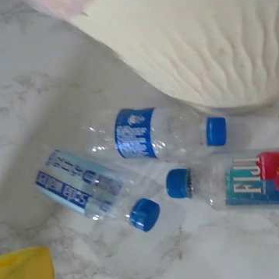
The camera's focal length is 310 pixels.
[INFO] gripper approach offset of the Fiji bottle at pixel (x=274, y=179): 15.9 cm
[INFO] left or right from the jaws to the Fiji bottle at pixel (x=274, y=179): Right
